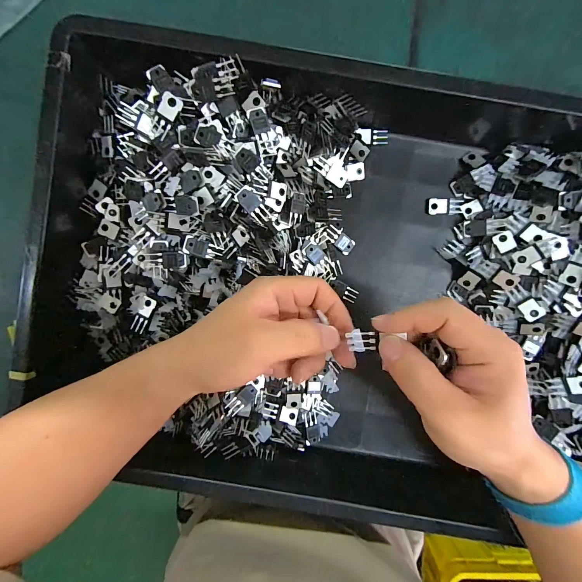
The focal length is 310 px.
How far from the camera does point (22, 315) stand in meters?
0.254

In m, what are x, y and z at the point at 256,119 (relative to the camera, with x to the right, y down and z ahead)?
(-0.029, -0.142, 0.253)

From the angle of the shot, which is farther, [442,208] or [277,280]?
[442,208]

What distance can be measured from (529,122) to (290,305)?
28.6 centimetres

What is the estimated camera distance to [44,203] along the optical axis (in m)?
0.248

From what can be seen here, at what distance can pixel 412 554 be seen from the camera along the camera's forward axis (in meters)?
0.417

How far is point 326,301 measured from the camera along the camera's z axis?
22.1 centimetres

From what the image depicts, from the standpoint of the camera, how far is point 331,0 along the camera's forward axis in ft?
1.015

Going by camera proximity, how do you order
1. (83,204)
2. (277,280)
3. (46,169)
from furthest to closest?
(83,204)
(46,169)
(277,280)

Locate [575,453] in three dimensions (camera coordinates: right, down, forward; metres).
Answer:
(0.268, 0.153, 0.288)

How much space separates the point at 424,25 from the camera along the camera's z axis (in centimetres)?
30.5

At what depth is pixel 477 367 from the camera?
177 millimetres

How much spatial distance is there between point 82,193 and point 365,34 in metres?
0.317

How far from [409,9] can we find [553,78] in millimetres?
163

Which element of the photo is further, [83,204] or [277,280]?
[83,204]

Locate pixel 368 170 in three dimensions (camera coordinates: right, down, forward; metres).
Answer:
(0.078, -0.121, 0.307)

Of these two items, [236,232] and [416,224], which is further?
[416,224]

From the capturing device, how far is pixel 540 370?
299 mm

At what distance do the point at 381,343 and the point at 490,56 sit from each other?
0.322 m

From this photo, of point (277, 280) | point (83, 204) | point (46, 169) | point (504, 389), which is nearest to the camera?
point (504, 389)

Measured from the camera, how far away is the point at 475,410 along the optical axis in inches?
6.78

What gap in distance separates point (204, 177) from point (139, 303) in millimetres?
134
